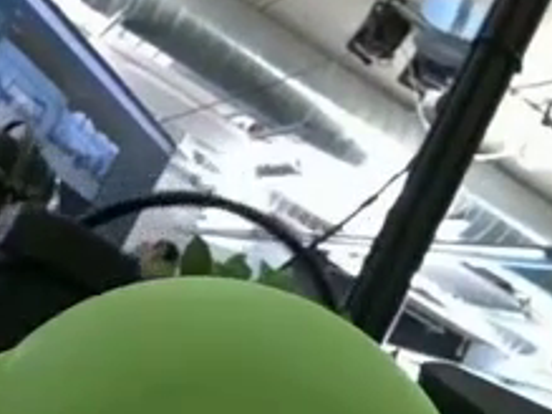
How much distance separates the camera from the spot at pixel (313,402) (cm)? 7.9 cm
I need the actual distance from the spot at pixel (313,402) to the spot at pixel (523,283), not the on-screen one. (Unit: cm) 555.6 cm
Relative to the camera, is the spot at pixel (543,150) nearer than the spot at pixel (34,71)? (Y/N) N
If you measured straight from the spot at pixel (291,405) to the spot at pixel (543,150) with a ruler, what would you get (cm)? 485.8 cm
Does the spot at pixel (374,276) appear deeper in the image than the spot at pixel (291,405)? (Y/N) Y
